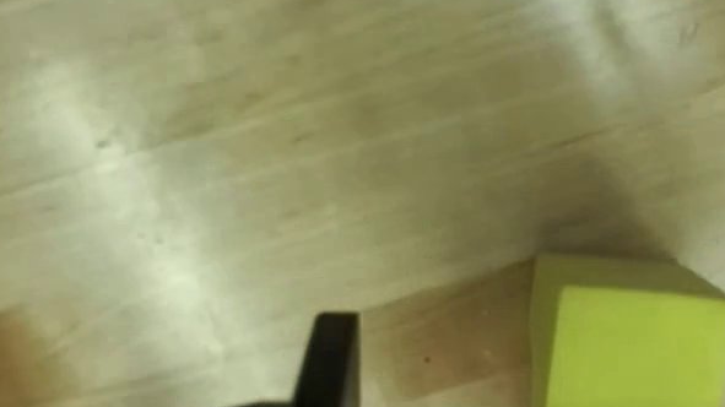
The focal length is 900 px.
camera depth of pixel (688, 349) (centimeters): 18
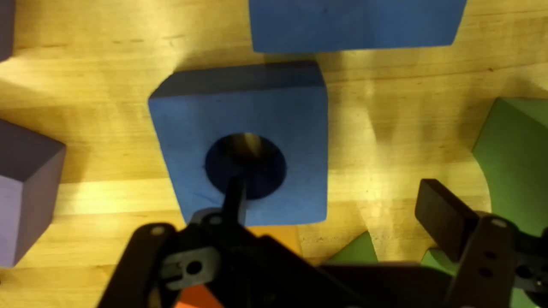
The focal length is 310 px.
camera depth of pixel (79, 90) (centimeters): 17
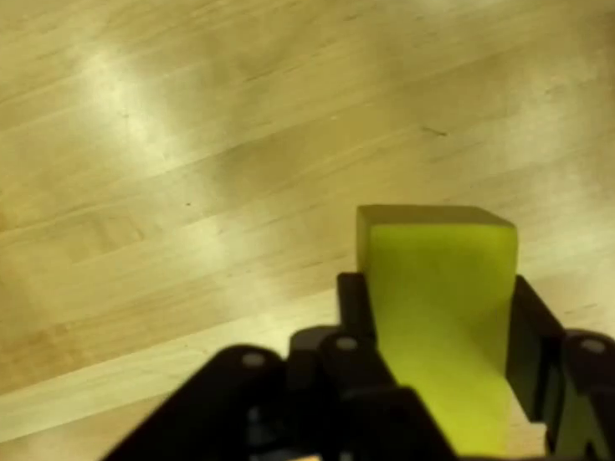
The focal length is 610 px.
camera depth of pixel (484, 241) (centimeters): 15
